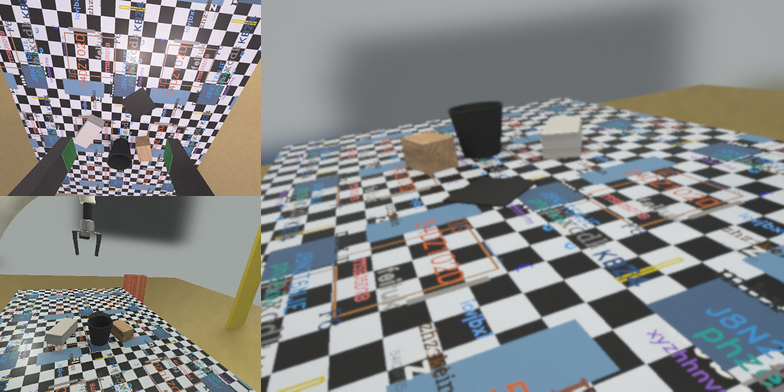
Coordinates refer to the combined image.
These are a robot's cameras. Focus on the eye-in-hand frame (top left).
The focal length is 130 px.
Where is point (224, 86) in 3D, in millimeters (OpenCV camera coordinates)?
(271, -33, 364)

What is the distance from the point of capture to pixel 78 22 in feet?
0.961

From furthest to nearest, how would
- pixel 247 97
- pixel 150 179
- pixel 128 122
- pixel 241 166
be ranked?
pixel 241 166, pixel 247 97, pixel 150 179, pixel 128 122

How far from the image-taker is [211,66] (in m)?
0.337

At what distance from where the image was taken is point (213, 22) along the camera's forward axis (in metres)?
0.290

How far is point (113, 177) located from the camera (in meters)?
0.587

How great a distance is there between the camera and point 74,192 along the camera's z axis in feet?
2.158

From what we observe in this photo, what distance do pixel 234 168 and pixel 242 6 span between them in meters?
2.325

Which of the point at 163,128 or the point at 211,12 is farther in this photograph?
the point at 163,128

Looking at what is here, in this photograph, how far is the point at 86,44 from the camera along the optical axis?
31.6 cm

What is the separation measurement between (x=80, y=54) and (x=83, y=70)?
0.142 ft

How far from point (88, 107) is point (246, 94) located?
5.067 feet

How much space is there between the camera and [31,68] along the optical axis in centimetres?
34.6

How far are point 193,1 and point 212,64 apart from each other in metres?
0.157

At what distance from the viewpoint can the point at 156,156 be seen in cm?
51.5

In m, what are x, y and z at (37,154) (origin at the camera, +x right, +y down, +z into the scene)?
(-0.384, 0.233, 0.518)

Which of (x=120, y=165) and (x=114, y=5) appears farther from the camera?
(x=120, y=165)
